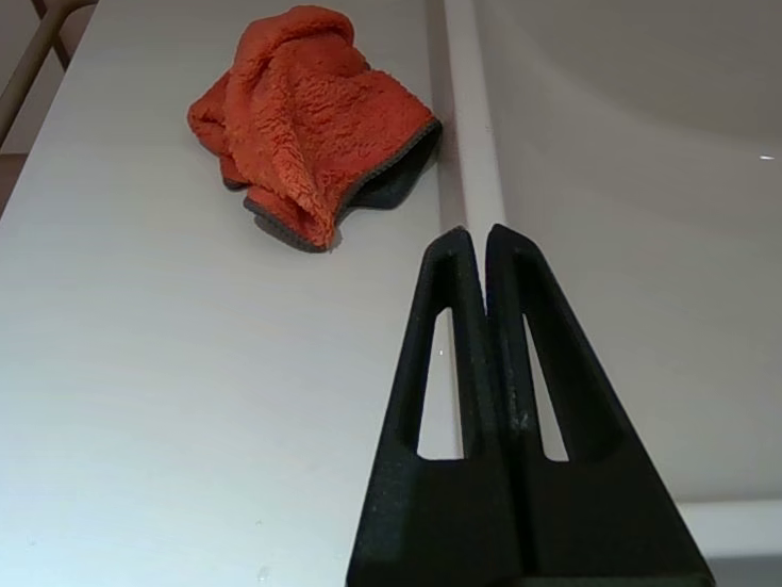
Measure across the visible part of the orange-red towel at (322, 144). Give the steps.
Actual size ≈ 10.2 cm
Edge pixels: (236, 48), (381, 209)
Size in pixels = sqrt((381 - 236)^2 + (209 - 48)^2) = 217 px
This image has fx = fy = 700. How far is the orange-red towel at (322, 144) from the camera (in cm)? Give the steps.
Depth = focal length * actual size / size in pixels = 700 * 10.2 / 217 = 32.9 cm
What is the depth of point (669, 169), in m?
0.45
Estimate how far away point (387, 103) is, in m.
0.34
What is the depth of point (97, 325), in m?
0.31
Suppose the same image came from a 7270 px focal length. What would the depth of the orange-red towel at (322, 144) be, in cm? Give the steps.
Depth = focal length * actual size / size in pixels = 7270 * 10.2 / 217 = 341.7 cm
